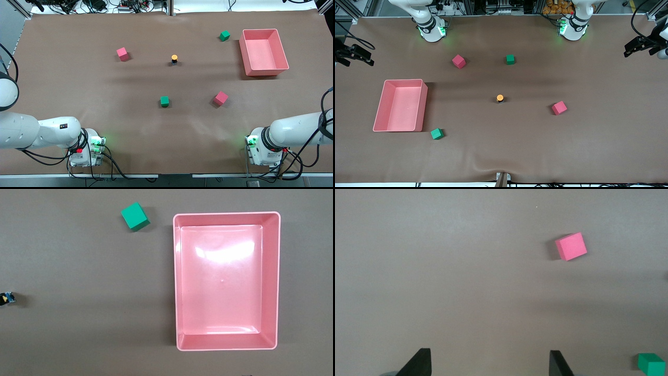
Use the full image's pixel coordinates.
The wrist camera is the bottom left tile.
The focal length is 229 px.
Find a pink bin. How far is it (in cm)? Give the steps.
Pixel: (226, 344)
Edge pixels: (226, 213), (229, 349)
Span in pixels = sqrt((229 - 226)^2 + (349 - 213)^2) = 136 px
True span ≈ 32.4 cm
Depth = focal length * true span / span in pixels = 229 * 32.4 / 136 = 54.6 cm
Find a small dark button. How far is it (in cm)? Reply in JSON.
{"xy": [6, 298], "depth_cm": 62.7}
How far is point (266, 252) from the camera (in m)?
0.584
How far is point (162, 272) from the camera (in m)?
0.625
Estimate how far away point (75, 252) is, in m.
0.623
